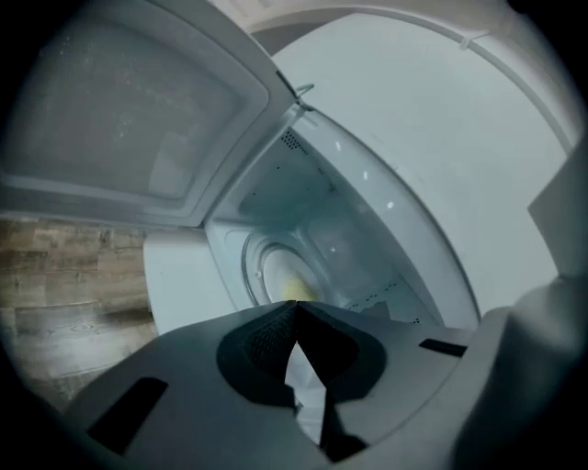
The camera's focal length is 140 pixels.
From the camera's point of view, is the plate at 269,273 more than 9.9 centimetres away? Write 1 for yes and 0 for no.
1

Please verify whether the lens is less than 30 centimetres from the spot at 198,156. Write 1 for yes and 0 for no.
1

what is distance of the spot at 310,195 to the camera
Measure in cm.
Approximately 31.6 centimetres

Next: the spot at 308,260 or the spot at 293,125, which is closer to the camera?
The spot at 293,125

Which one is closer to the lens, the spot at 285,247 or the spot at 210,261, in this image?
The spot at 210,261

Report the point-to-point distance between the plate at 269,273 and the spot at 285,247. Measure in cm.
Approximately 9.2 centimetres

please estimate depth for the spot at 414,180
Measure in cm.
Approximately 32.8 centimetres

